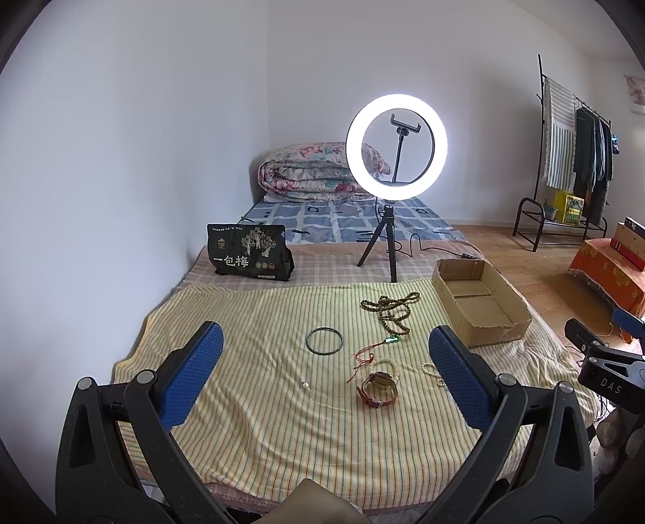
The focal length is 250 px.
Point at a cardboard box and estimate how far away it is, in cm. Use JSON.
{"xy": [484, 310], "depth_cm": 48.8}
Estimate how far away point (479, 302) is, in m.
0.51
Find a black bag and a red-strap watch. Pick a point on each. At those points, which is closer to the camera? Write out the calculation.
Black bag: at (245, 250), depth ≈ 63.3 cm
Red-strap watch: at (379, 377), depth ≈ 35.3 cm
Compare the depths: 35.3 < 63.3
Closer to the camera: red-strap watch
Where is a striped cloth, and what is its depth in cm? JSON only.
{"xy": [256, 433], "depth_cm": 27.8}
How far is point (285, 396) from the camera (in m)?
0.34
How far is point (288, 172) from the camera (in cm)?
131.4
